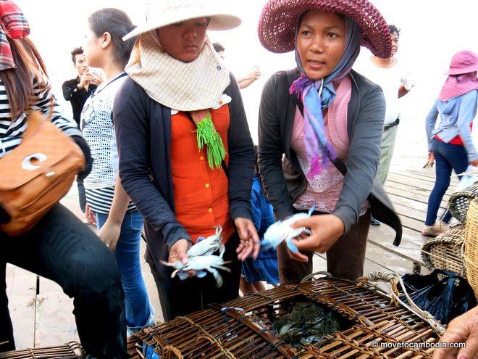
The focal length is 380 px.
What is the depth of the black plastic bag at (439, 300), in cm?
156.6
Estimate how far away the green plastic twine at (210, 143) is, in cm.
140.9
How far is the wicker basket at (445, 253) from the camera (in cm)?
213.1
